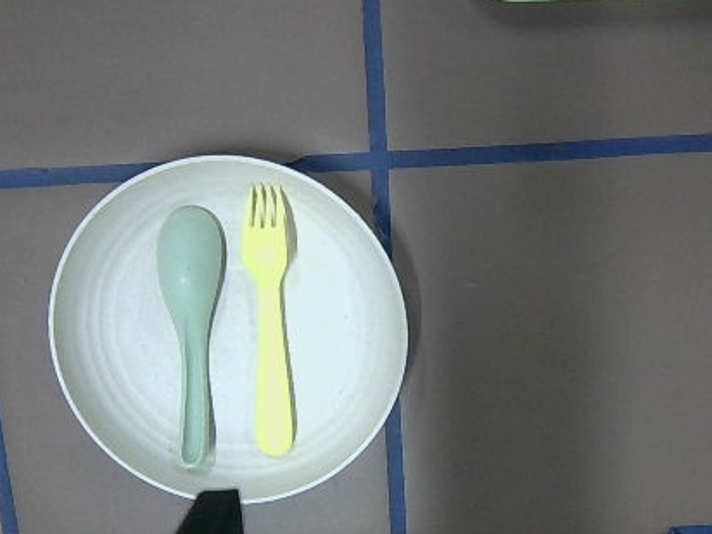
Operator: What's the depth to the plate near <334, 332>?
A: 47.7 centimetres
B: 92.2 centimetres
Robot: A
Operator: Tell me the distance between the camera and the point at <545, 325>.
A: 46.8 centimetres
B: 67.6 centimetres
C: 32.4 centimetres
D: 97.6 centimetres
Robot: A
Operator: Say the depth of the point at <417, 104>.
A: 27.8 centimetres
B: 45.2 centimetres
Robot: B
Operator: Would you say the point at <190, 310> lies more than 24 centimetres from where the camera is?
A: Yes
B: No
Robot: A
Operator: 20 centimetres: is the point at <427, 0> farther than that from the camera?
A: Yes
B: No
Robot: A
Operator: What distance is the point at <154, 234> from the camera at?
A: 47.4 centimetres
B: 73.0 centimetres
C: 30.8 centimetres
Robot: A
Operator: Find the distance between the point at <310, 61> and the camera.
A: 23.6 centimetres
B: 45.3 centimetres
Robot: B
